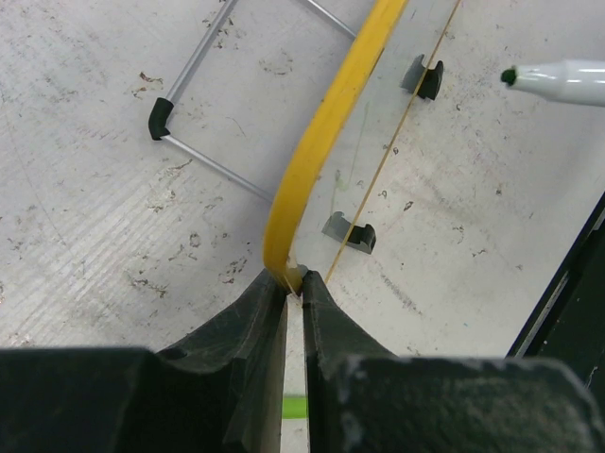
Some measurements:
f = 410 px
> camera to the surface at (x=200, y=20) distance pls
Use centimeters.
27.9
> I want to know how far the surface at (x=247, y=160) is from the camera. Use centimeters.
28.3
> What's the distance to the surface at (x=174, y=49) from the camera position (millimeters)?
272
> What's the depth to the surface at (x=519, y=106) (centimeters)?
37.4
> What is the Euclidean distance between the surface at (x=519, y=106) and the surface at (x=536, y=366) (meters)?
0.404
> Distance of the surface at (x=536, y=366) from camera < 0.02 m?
no
